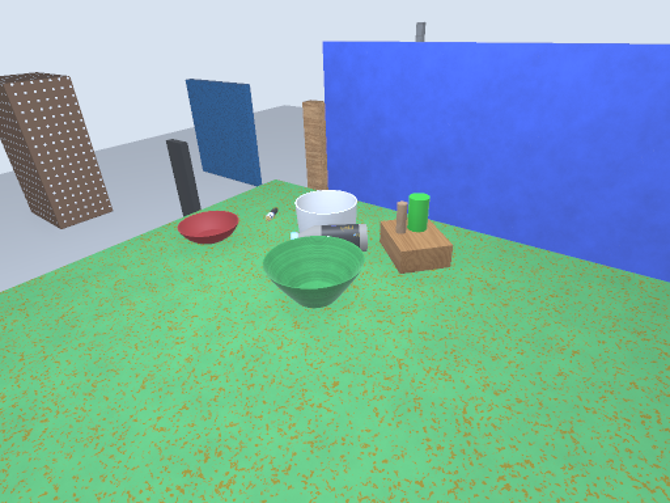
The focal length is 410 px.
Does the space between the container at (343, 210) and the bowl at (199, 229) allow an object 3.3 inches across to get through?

yes

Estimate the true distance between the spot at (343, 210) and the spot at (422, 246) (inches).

around 10.7 inches

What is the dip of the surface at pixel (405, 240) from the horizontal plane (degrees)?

around 1 degree

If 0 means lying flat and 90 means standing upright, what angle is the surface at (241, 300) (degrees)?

around 0 degrees

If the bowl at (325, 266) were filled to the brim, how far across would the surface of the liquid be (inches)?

around 6.5 inches

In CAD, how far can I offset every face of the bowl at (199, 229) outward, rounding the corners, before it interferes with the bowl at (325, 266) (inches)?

around 7.2 inches

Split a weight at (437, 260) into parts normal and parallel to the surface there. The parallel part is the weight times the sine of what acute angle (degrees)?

around 90 degrees

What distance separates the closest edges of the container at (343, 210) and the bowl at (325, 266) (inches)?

around 4.1 inches

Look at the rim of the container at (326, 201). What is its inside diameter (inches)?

around 5.1 inches

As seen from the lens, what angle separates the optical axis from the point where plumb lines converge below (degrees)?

around 60 degrees

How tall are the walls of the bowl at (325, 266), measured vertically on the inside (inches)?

around 2.7 inches

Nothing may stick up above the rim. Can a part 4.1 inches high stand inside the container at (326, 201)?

no

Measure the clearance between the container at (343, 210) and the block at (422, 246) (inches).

around 2.5 inches

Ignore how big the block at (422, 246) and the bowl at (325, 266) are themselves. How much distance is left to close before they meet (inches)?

around 3.3 inches

